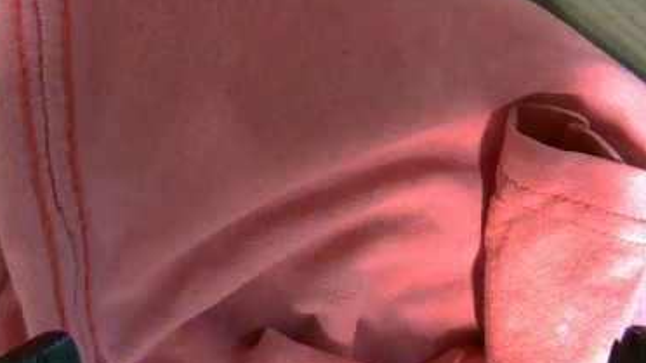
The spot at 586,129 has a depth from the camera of 16 centimetres.
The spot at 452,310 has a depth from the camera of 17 centimetres.
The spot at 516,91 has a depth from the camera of 15 centimetres.
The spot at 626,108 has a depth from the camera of 16 centimetres.
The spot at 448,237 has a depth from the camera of 16 centimetres.
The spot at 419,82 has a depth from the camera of 14 centimetres.
